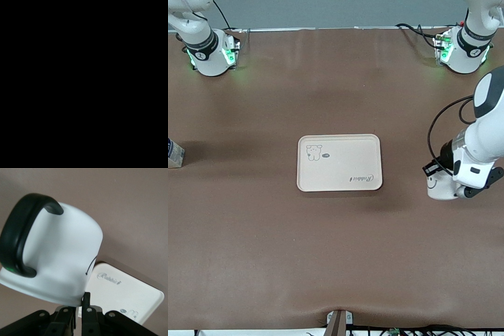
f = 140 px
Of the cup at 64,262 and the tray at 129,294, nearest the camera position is the cup.
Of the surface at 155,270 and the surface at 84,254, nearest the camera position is the surface at 84,254.
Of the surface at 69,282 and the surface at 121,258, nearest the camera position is the surface at 69,282.
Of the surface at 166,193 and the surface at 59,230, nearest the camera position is the surface at 59,230.
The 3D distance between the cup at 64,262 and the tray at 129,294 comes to 42.3cm.
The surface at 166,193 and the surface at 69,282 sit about 39.8cm from each other.
